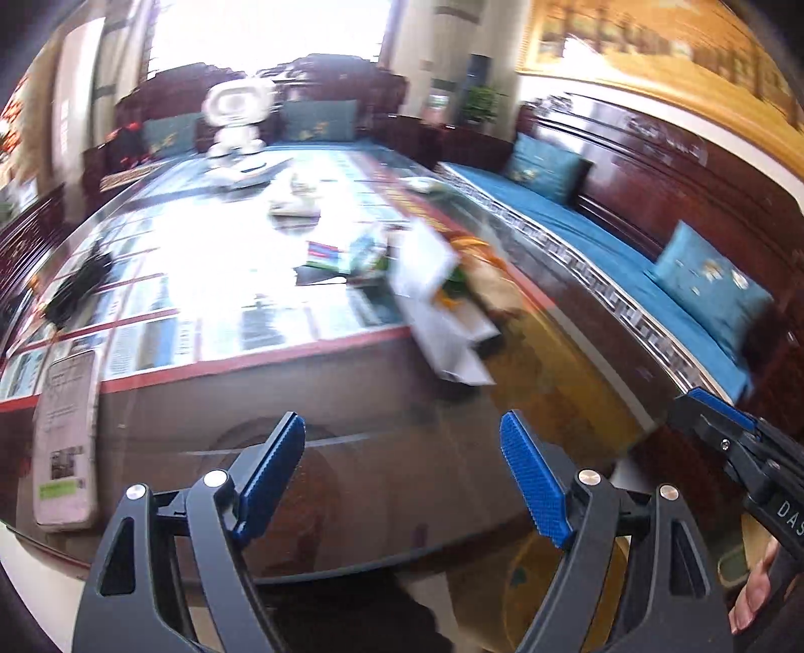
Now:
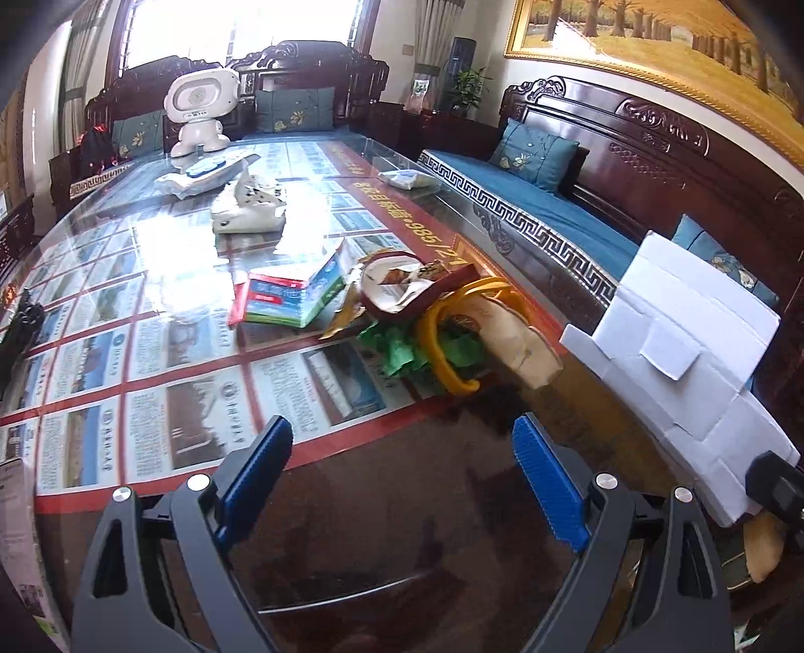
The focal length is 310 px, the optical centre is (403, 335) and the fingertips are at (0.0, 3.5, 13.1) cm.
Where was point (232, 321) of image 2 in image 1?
[296, 265]
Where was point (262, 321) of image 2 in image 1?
[318, 266]
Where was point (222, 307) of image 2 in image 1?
[282, 261]
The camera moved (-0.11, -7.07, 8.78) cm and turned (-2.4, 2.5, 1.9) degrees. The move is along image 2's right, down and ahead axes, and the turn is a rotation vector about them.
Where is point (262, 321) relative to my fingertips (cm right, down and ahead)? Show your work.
In image 1: (318, 266)
Lens distortion: small
Without the rotation = (318, 266) rotated by (2.4, -2.5, -1.9) degrees = (300, 254)
Disparity in y = 254 - 321 = -67 px
Pixels from centre = 254 - 335 = -81 px
Depth = (focal length * move down - pixels from centre * move ahead) / disparity = (310 * (-7.07) - (-81) * 8.78) / (-67) = (-2191.7 - (-711.18)) / (-67) = -1480.52 / (-67) = 22.1 cm
Right of the camera ≈ -10.9 cm
Down from the camera ≈ -1.1 cm
From the fingertips = (right, down, depth) - fingertips = (-10.9, -1.1, 22.1) - (0.0, 3.5, 13.1) = (-10.9, -4.6, 9.0) cm
Between the fingers? no
